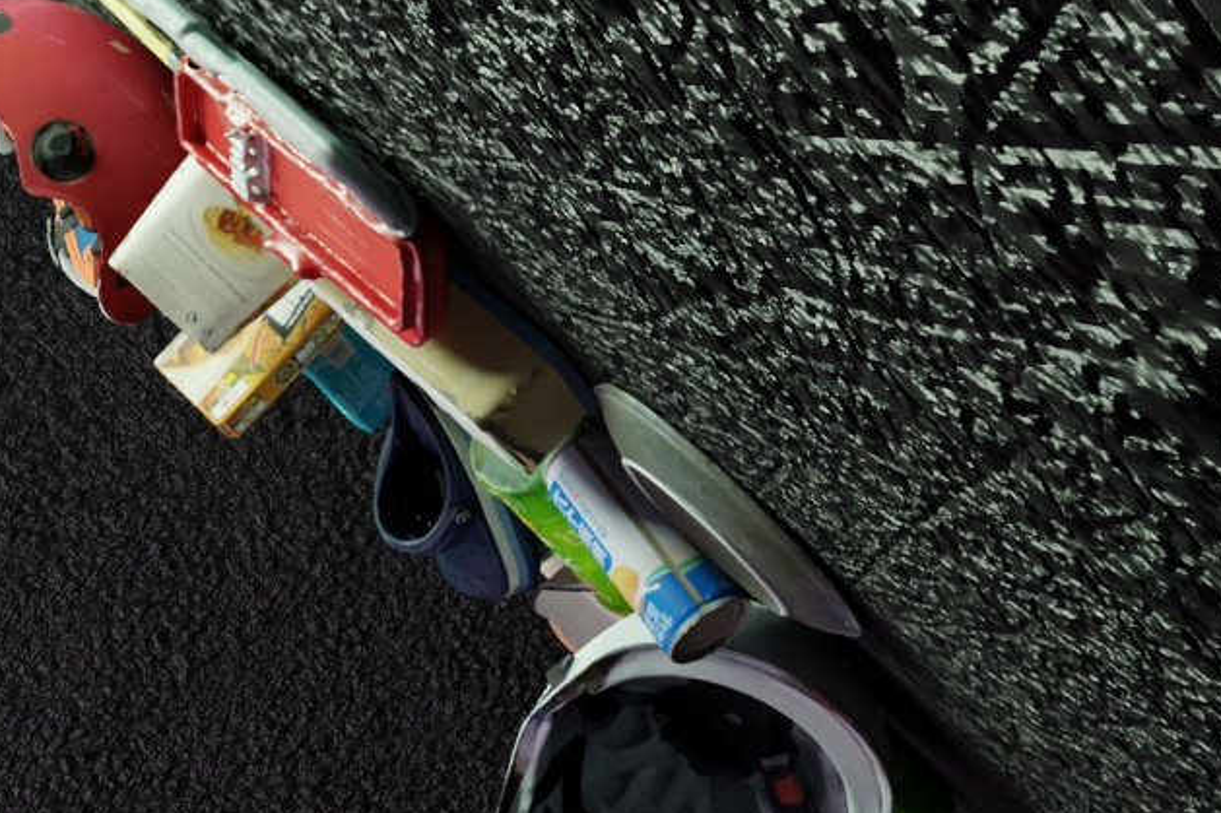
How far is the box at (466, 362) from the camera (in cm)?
93.8
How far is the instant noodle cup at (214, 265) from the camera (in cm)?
104.0
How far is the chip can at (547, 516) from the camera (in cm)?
112.4
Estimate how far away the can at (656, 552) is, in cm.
97.0
